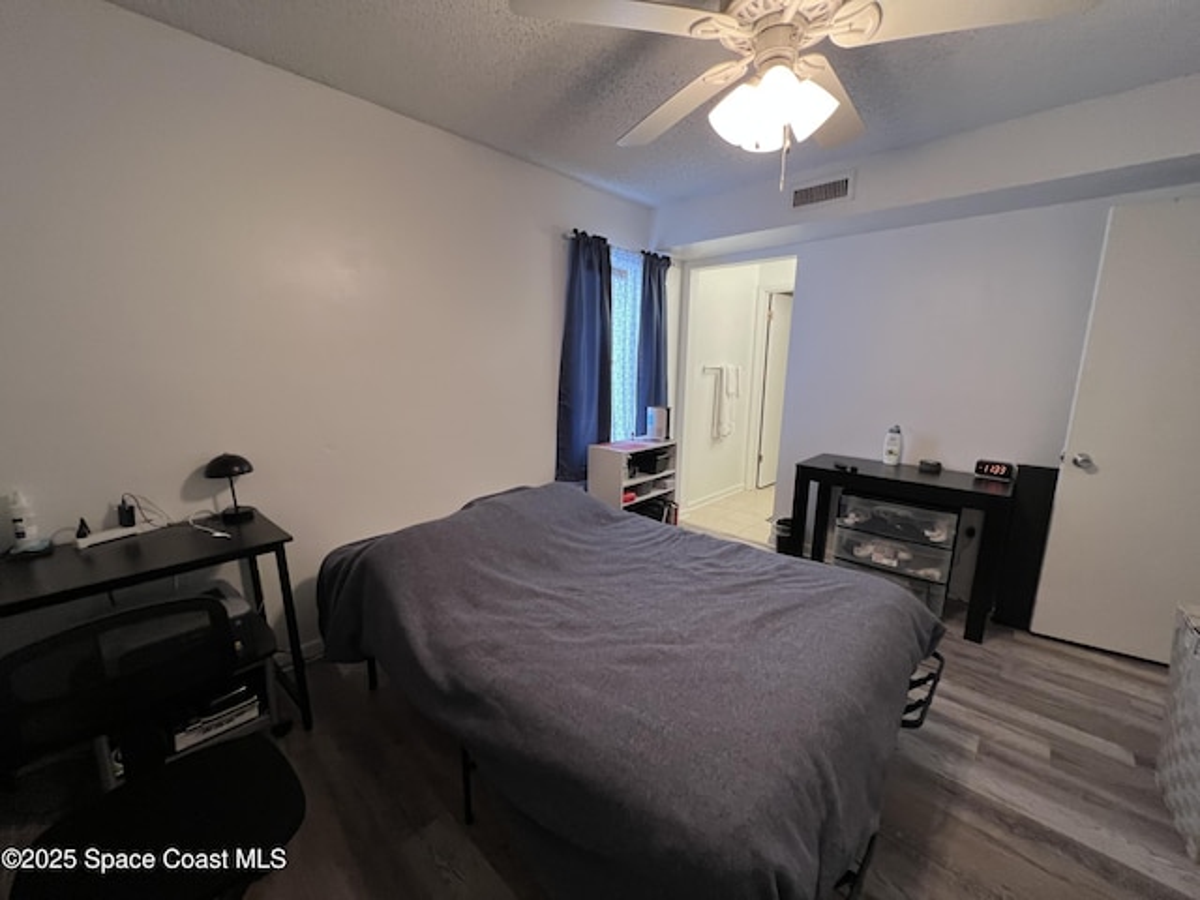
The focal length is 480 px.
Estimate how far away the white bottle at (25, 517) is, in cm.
154.8
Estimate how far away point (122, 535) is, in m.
1.683
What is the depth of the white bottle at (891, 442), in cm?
297.9
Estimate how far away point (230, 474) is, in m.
1.855
